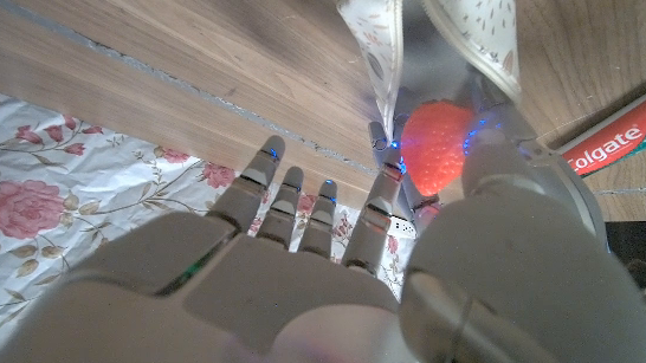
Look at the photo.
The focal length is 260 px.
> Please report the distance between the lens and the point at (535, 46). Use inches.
6.9 inches from the camera.
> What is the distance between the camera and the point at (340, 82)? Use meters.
It's about 0.249 meters away.
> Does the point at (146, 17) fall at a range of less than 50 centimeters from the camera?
Yes
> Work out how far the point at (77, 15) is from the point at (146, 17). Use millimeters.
About 64 millimeters, straight-line.
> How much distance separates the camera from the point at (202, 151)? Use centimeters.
It's about 50.8 centimeters away.
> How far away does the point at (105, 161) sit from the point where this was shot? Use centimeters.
The depth is 46.9 centimeters.
